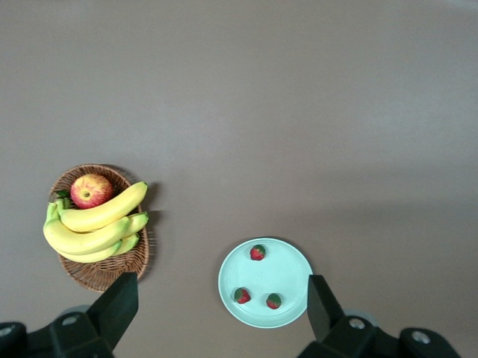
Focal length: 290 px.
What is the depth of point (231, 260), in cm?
62.2
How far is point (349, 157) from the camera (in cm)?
58.9
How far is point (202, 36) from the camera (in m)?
0.583
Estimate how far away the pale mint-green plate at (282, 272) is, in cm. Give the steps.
Physical size ≈ 20.0 cm
Edges: (256, 327), (271, 238)
Apparent size = √((271 - 256)² + (327 - 238)²) = 90 px
Distance = focal length · physical size / apparent size = 290 · 20.0 / 90 = 64.4 cm
